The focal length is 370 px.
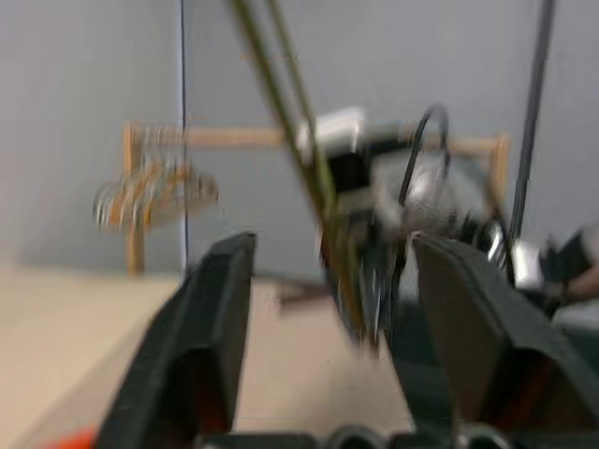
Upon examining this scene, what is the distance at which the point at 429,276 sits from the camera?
0.300ft

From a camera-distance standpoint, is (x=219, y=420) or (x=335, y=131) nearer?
(x=219, y=420)

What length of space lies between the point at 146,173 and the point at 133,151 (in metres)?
0.05

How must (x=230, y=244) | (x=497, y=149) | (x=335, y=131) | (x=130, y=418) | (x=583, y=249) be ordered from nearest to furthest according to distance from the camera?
(x=130, y=418) < (x=230, y=244) < (x=335, y=131) < (x=583, y=249) < (x=497, y=149)

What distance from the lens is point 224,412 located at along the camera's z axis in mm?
71

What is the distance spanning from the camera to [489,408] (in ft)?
0.23

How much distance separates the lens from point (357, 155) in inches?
8.59

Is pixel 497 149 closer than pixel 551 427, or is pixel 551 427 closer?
pixel 551 427

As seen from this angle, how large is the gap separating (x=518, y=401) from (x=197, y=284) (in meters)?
0.07

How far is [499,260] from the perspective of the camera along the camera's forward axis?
33.8 centimetres

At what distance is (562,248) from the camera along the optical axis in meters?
0.37

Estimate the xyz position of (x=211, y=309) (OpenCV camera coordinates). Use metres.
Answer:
(-0.016, 0.015, 0.067)

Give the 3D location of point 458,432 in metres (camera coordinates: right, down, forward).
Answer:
(0.024, 0.032, 0.055)

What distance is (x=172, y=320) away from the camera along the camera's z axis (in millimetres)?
67

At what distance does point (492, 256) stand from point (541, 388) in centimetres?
30.6

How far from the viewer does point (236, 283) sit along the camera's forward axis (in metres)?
0.07

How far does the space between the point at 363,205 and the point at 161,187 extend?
0.64 metres

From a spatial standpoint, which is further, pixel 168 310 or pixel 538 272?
pixel 538 272

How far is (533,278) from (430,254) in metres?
0.33

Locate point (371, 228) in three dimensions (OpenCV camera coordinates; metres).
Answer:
(0.046, 0.003, 0.233)

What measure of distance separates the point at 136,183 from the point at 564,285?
751 millimetres

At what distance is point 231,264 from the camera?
0.08 metres

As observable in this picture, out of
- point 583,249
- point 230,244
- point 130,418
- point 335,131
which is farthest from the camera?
point 583,249
